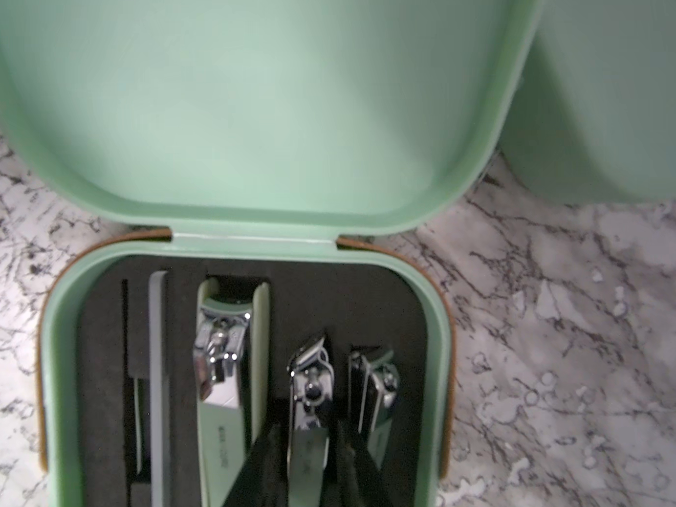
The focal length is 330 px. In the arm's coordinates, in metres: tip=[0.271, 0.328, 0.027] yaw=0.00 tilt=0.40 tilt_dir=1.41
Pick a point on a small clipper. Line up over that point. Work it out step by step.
Small clipper: at (310, 367)
Spot straight below the gripper: (309, 417)
Gap right in the picture ≈ -0.001 m
Gap up in the picture ≈ 0.023 m
Picture right, in the arm's axes = (cos(yaw), sin(yaw)) = (cos(0.00), sin(0.00)) = (1.000, 0.000)
Picture up, in the arm's axes = (-sin(yaw), cos(yaw)) = (0.000, 1.000)
Move = gap right × picture right + gap up × picture up = -0.001 × (1.000, 0.000) + 0.023 × (0.000, 1.000) = (-0.001, 0.023) m
Target = tip + move = (0.271, 0.328) + (-0.001, 0.023) = (0.270, 0.351) m
Distance to move = √((-0.001)² + 0.023²) = 0.023 m
Lined up already (within 0.02 m)? 0.023 ≥ 0.02, so no
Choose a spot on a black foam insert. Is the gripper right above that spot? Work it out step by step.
Black foam insert: at (356, 300)
Spot straight below the gripper: (309, 417)
Gap right in the picture ≈ 0.012 m
Gap up in the picture ≈ 0.040 m
Picture right, in the arm's axes = (cos(yaw), sin(yaw)) = (cos(0.00), sin(0.00)) = (1.000, 0.000)
Picture up, in the arm's axes = (-sin(yaw), cos(yaw)) = (0.000, 1.000)
Move = gap right × picture right + gap up × picture up = 0.012 × (1.000, 0.000) + 0.040 × (0.000, 1.000) = (0.012, 0.040) m
Target = tip + move = (0.271, 0.328) + (0.012, 0.040) = (0.283, 0.368) m
Distance to move = √(0.012² + 0.040²) = 0.042 m
Lined up (within 0.02 m)? 0.042 ≥ 0.02, so no
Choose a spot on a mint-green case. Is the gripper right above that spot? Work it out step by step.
Mint-green case: at (268, 113)
Spot straight below the gripper: (309, 417)
Gap right in the picture ≈ -0.012 m
Gap up in the picture ≈ 0.080 m
Picture right, in the arm's axes = (cos(yaw), sin(yaw)) = (cos(0.00), sin(0.00)) = (1.000, 0.000)
Picture up, in the arm's axes = (-sin(yaw), cos(yaw)) = (0.000, 1.000)
Move = gap right × picture right + gap up × picture up = -0.012 × (1.000, 0.000) + 0.080 × (0.000, 1.000) = (-0.012, 0.080) m
Target = tip + move = (0.271, 0.328) + (-0.012, 0.080) = (0.259, 0.408) m
Distance to move = √((-0.012)² + 0.080²) = 0.081 m
Lined up (within 0.02 m)? 0.081 ≥ 0.02, so no
